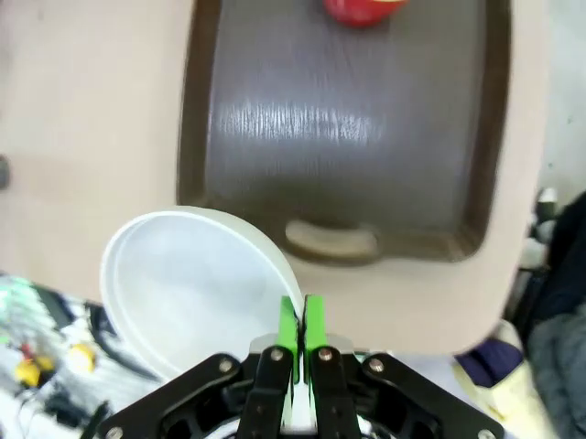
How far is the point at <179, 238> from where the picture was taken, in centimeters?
Approximately 16.7 cm.
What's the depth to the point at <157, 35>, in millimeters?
265 mm or so.
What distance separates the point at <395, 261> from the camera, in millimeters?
Its depth is about 317 mm.
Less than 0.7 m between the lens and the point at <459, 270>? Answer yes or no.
Yes
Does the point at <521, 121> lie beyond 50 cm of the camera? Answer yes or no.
No
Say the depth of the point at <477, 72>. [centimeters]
That's 25.8 cm.
